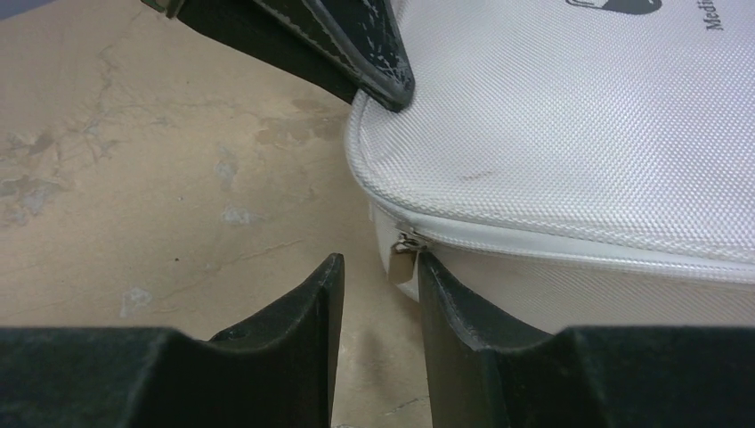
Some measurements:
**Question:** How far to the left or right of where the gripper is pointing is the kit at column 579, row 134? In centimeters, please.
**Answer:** 6.6 centimeters to the right or so.

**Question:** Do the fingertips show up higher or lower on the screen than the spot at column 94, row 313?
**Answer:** The fingertips are higher in the picture.

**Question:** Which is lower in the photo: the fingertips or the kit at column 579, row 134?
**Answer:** In the photo, the fingertips appear lower than the kit at column 579, row 134.

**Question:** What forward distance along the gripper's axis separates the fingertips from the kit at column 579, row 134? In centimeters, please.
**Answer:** The kit at column 579, row 134: 2.1 centimeters.

